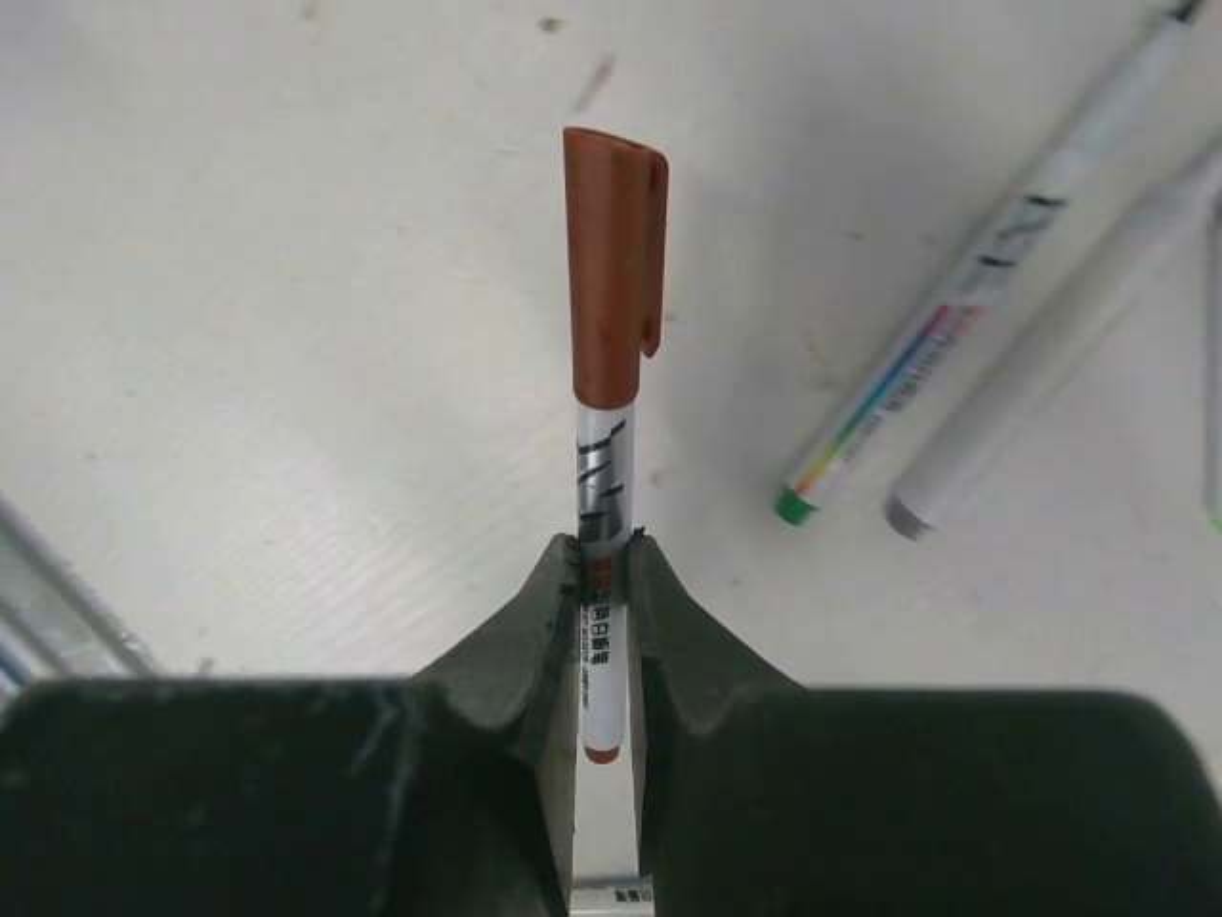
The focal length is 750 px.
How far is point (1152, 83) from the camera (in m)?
0.149
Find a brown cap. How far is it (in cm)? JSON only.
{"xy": [617, 176], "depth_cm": 10.0}
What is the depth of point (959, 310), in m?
0.165
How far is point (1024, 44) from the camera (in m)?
0.154
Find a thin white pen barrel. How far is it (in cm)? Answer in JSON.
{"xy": [604, 430], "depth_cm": 12.3}
